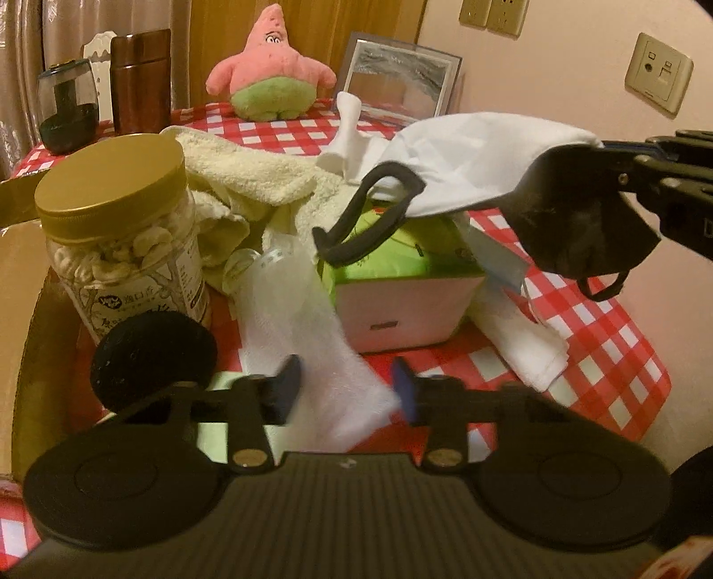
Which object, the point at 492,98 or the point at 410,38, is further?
the point at 410,38

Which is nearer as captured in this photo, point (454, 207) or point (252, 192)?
point (454, 207)

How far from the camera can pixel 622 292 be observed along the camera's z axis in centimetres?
32.2

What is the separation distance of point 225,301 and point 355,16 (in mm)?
657

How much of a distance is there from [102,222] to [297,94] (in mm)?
484

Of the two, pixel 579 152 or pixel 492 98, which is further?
pixel 492 98

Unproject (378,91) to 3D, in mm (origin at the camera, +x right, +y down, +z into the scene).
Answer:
(56, -360, 552)

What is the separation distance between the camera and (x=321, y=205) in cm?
20.5

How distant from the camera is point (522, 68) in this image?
1.307 ft

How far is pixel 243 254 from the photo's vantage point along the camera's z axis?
258mm

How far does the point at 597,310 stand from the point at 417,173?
0.315 metres

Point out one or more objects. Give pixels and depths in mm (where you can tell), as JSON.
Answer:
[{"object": "black mask", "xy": [575, 223]}, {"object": "pink star plush", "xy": [272, 76], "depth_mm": 459}, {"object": "folded white cloth", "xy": [530, 352], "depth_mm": 226}, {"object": "dark glass jar", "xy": [67, 112]}, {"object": "checked table", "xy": [615, 356], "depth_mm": 261}, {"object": "thin white gauze sheet", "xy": [312, 348]}]

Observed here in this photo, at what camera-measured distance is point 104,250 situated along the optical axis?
12.9cm

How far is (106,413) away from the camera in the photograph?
164 mm

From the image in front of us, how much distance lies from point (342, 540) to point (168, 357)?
158 mm

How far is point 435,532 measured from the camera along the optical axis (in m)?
0.040

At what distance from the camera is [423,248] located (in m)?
0.193

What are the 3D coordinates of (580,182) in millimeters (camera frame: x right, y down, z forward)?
(103, -44, 116)
